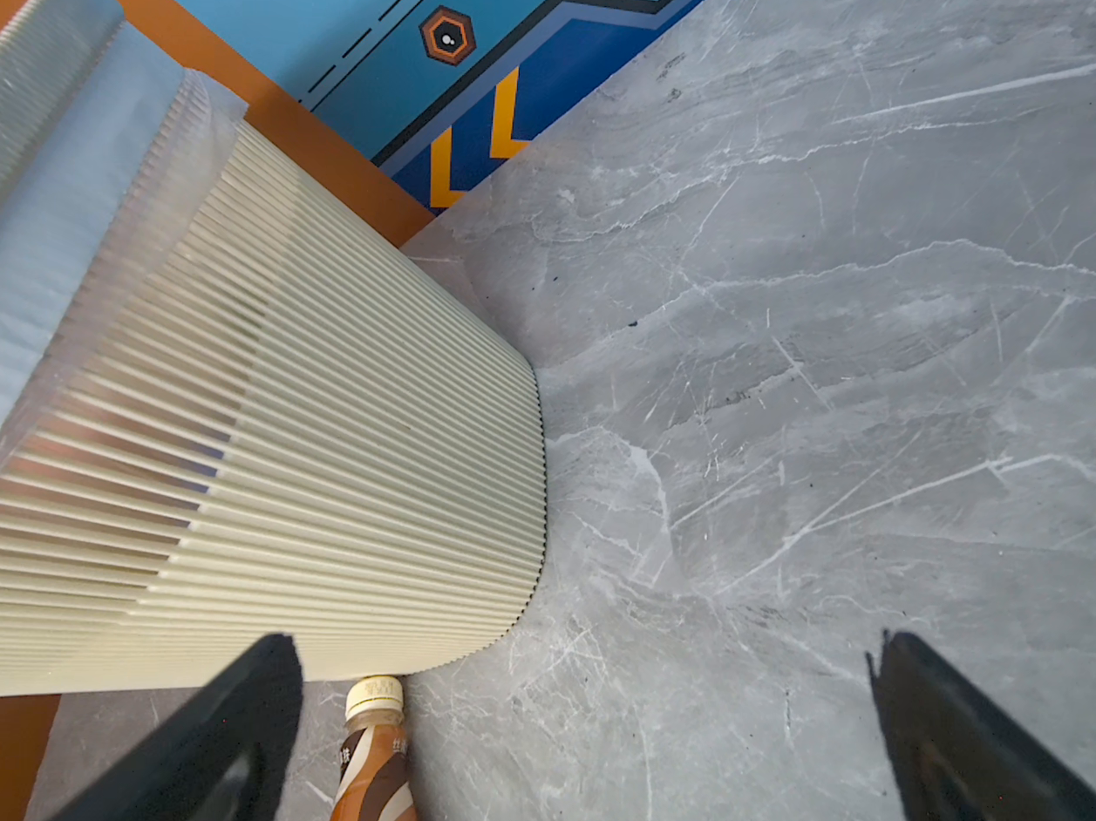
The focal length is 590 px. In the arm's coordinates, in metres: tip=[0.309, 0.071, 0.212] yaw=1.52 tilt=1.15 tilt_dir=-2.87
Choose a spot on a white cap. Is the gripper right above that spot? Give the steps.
White cap: pixel (375, 695)
Where the gripper would land: (871, 704)
Error right in the image: about -0.270 m
Error up in the image: about 0.011 m
Image right, in the arm's axes = (cos(yaw), sin(yaw)) = (cos(1.52), sin(1.52)) = (0.051, 0.999)
Image up, in the arm's axes = (-sin(yaw), cos(yaw)) = (-0.999, 0.051)
Move = error right * image right + error up * image up = -0.270 * (0.051, 0.999) + 0.011 * (-0.999, 0.051) = (-0.025, -0.269) m
Goal = tip + move = (0.309, 0.071) + (-0.025, -0.269) = (0.284, -0.198) m
Distance to move = sqrt((-0.025)^2 + (-0.269)^2) = 0.270 m
Lined up (within 0.02 m)? 0.270 >= 0.02, so no
